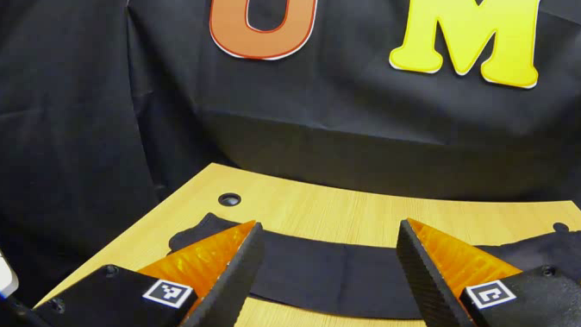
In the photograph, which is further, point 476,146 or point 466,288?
point 476,146

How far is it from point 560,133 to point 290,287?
2.434 ft

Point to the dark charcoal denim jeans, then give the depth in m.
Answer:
(340, 274), 0.457 m

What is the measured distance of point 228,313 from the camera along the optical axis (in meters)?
0.098

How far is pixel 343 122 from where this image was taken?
23.97 inches

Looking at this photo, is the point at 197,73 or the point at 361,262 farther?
the point at 197,73

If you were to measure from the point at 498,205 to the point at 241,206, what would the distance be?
26.48 inches

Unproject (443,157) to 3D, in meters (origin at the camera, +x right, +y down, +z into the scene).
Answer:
(0.355, -0.005, 0.577)

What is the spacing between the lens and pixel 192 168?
84.0 centimetres

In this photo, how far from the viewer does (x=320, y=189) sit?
70.9cm

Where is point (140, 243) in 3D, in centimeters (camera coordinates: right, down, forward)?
(-30.9, 19.7, 48.7)

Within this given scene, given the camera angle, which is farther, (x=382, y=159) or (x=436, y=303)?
(x=382, y=159)

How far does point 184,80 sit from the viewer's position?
686 millimetres

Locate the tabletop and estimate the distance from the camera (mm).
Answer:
[229,199], 654 mm

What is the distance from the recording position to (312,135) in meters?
0.645

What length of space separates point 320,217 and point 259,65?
1.385 feet

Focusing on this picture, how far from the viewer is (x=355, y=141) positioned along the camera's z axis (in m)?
0.623

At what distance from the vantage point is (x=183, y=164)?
842 mm

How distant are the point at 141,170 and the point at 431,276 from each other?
3.056 ft
